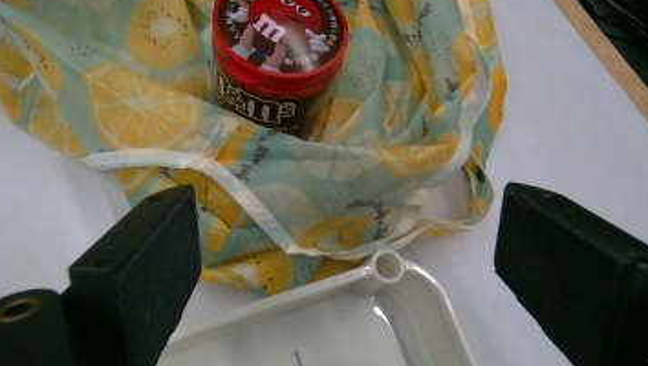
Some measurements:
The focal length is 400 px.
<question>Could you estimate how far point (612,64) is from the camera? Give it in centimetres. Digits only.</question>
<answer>38.0</answer>
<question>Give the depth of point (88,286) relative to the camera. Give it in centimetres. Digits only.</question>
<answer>6.0</answer>
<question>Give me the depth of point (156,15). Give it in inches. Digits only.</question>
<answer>8.6</answer>
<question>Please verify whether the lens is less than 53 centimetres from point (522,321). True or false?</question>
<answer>True.</answer>
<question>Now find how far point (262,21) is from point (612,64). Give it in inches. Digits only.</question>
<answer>14.3</answer>
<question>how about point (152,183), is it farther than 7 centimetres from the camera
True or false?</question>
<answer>True.</answer>
